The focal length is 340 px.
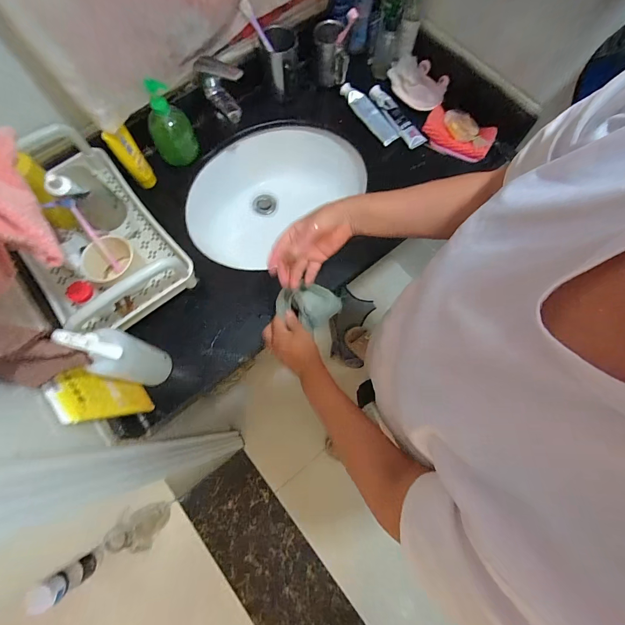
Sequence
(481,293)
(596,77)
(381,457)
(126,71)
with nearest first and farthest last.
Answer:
(481,293) < (381,457) < (596,77) < (126,71)

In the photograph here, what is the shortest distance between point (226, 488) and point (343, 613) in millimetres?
593

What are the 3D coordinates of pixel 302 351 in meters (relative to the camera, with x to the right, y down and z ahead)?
(-0.017, 0.062, 0.540)

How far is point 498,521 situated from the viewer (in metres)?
0.18

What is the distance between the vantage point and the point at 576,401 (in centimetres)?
17.7

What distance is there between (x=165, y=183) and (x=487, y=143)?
761 mm

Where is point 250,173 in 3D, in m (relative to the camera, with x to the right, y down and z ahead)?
(-0.161, -0.362, 0.885)

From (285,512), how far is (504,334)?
4.296 feet

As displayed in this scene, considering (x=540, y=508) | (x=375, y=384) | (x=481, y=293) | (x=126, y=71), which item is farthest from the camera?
(x=126, y=71)

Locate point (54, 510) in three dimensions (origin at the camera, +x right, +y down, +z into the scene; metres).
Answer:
(-0.246, 0.188, 0.322)

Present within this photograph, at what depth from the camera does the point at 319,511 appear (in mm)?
1316

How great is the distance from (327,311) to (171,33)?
22.60 inches

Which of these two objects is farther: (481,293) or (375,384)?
(375,384)

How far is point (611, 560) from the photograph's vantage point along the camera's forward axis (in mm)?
147

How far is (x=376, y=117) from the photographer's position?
818 millimetres

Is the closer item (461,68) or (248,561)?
(461,68)

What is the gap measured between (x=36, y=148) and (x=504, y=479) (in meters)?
0.83

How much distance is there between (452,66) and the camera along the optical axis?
82.8 cm

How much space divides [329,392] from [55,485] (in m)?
0.33

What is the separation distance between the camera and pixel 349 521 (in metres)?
1.32

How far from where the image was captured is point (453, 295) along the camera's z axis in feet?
1.01

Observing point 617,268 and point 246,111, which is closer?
point 617,268

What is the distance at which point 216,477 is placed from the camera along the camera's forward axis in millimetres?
1284
